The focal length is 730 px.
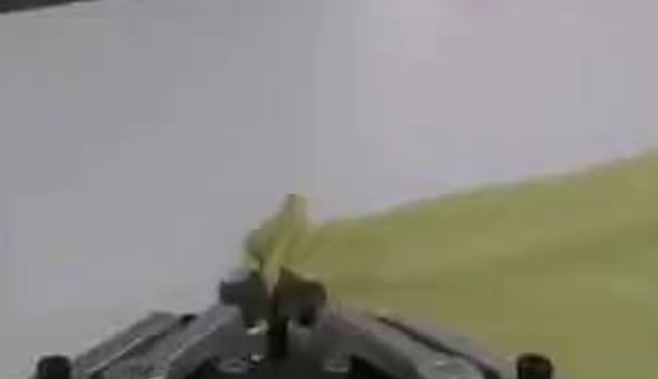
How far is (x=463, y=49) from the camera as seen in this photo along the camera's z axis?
1.190 feet

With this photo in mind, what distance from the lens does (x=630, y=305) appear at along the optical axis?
22.9cm

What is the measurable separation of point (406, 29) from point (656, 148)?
0.137m

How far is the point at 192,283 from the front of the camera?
230 millimetres

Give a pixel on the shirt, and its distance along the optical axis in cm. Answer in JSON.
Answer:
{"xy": [621, 296], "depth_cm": 23.2}

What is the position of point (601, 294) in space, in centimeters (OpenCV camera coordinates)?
(7.9, 3.0, 23.2)

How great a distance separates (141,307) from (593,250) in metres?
0.144

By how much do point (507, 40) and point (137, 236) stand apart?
8.59 inches

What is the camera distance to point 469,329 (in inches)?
8.71

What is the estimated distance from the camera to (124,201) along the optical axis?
26.2 centimetres

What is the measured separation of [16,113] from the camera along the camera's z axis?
0.309m

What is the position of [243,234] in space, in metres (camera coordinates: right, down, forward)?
(-0.030, 0.015, 0.249)

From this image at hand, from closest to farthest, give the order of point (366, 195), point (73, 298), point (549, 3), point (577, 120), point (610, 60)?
point (73, 298), point (366, 195), point (577, 120), point (610, 60), point (549, 3)

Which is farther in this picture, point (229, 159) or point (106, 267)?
point (229, 159)

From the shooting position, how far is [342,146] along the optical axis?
29.4cm

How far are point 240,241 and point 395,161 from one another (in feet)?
0.239

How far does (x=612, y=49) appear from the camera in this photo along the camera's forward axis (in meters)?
0.363

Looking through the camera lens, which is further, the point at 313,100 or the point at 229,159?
the point at 313,100
